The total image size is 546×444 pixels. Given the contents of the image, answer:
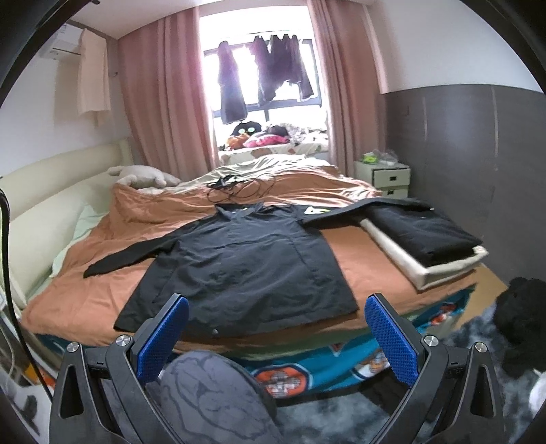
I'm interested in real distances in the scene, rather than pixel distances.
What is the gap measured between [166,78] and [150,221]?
141.0 cm

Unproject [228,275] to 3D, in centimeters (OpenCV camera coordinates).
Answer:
(-12.0, 10.0, 50.9)

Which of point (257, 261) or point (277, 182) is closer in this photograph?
point (257, 261)

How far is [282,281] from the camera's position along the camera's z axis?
0.464m

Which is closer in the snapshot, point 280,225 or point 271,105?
point 280,225

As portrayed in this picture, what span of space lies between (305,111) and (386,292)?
8.784 ft

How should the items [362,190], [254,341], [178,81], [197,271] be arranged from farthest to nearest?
[178,81]
[362,190]
[197,271]
[254,341]

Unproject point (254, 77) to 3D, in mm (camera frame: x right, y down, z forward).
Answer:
(-264, -1845, 1953)

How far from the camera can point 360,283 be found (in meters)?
0.439

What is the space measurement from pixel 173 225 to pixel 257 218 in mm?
444

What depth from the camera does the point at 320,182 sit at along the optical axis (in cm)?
109.9

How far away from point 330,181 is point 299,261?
2.313 ft

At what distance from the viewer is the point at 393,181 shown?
5.093ft

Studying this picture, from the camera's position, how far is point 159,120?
1528 millimetres

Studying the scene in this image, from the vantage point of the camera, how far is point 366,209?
2.025 feet

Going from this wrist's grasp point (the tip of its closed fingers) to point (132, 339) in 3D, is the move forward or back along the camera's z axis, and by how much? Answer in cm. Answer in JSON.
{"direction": "back", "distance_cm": 6.2}

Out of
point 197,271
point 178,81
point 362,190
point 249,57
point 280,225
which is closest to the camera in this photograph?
point 197,271

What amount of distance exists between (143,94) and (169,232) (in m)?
1.597

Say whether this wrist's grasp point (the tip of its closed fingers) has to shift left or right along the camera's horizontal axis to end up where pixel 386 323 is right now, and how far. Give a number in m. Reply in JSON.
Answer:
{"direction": "right", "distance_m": 0.053}

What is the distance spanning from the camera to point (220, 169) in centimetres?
156.4

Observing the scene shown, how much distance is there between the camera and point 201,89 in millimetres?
1464

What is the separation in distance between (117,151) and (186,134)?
735 millimetres

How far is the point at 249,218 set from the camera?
33.27 inches

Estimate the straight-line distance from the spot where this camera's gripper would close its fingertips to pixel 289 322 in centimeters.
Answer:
27.1

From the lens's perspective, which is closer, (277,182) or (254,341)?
(254,341)

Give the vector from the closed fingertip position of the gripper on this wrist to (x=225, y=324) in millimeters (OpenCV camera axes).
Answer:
(-98, 131, 234)

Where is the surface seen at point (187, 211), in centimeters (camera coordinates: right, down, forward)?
(-47.3, -12.7, 104.6)
